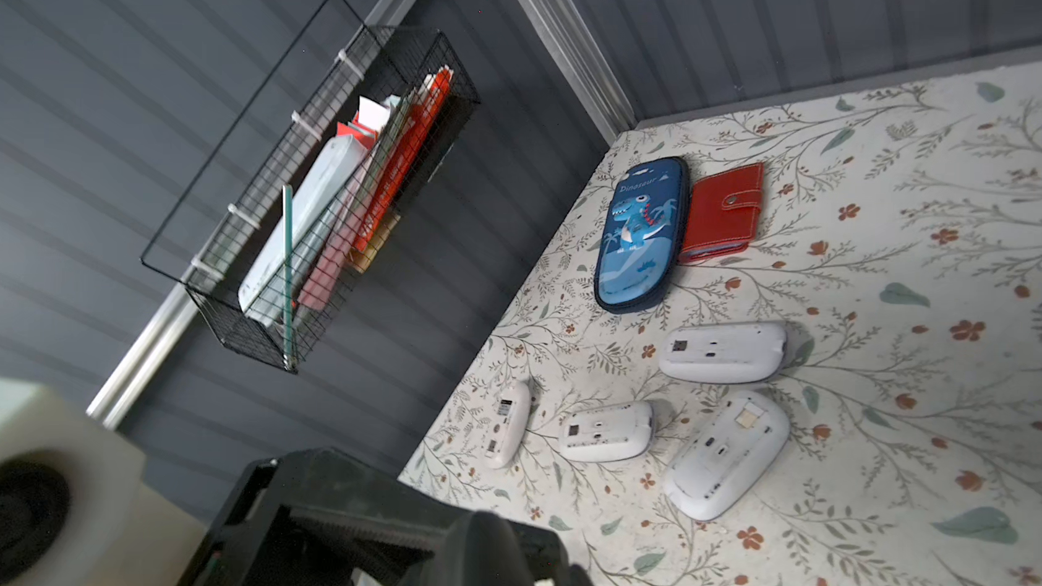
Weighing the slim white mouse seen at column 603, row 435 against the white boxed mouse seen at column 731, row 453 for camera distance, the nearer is the white boxed mouse.
